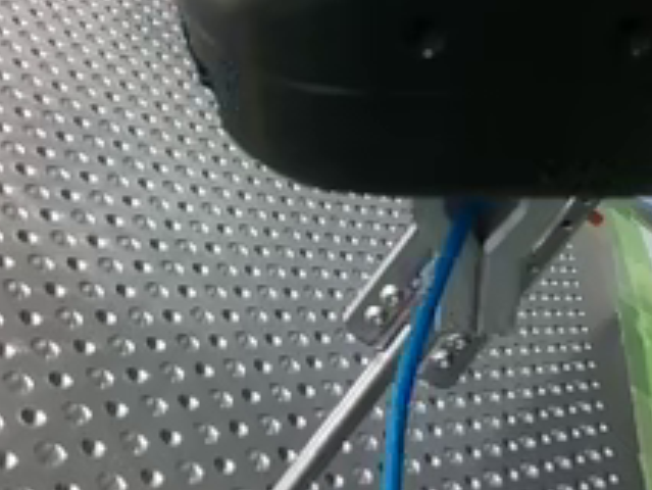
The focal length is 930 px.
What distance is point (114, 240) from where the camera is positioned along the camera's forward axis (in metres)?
0.388

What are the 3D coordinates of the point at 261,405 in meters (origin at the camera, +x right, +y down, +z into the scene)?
(-0.024, 0.060, 0.351)

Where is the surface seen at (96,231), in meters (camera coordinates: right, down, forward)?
(-0.092, -0.005, 0.385)

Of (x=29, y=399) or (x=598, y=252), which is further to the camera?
(x=598, y=252)

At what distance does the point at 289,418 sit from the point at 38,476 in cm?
10.6

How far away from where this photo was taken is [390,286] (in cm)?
21.7

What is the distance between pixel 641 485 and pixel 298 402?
196 mm

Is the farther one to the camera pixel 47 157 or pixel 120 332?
pixel 47 157

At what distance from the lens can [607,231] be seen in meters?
0.755

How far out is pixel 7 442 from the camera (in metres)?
0.281

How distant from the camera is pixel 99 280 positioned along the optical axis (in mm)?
362

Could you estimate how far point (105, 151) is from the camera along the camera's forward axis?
0.438 meters

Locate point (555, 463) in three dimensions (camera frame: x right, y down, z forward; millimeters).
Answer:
(107, 102, 424)

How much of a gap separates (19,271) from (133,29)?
0.260m

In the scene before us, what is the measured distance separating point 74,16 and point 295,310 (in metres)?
0.233

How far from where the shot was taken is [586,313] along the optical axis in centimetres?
58.7

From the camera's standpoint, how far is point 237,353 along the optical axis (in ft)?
1.211

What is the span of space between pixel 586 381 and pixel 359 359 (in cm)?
16.6

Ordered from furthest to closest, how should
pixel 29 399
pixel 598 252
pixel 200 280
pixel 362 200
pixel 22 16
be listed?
pixel 598 252
pixel 362 200
pixel 22 16
pixel 200 280
pixel 29 399

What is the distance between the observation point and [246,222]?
45.3 centimetres

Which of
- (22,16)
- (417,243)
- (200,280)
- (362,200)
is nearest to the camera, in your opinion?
(417,243)

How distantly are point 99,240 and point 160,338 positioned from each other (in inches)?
2.21

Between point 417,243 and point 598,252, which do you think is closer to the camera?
point 417,243
